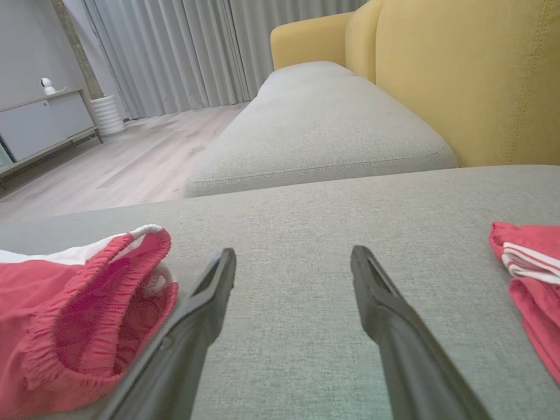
the low grey cabinet located at column 3, row 134 / the waistband located at column 91, row 303 distance (cm): 253
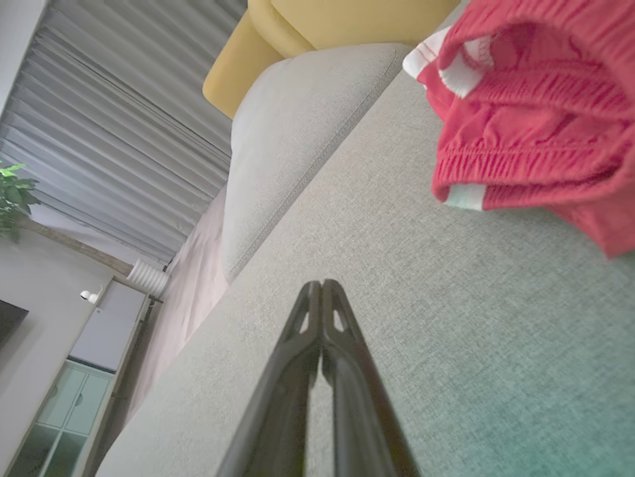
the point at column 83, row 193 / the garment located at column 561, row 119 distance (cm): 435
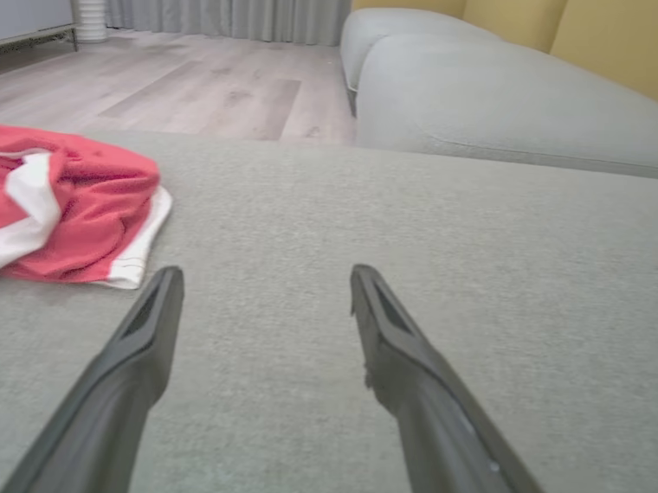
the point at column 328, row 68 / the point at column 266, row 446 distance (cm): 276
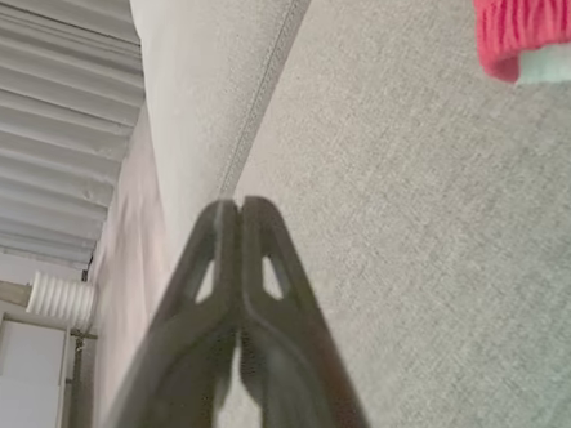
the point at column 469, row 322 / the point at column 191, row 14 distance (cm): 68
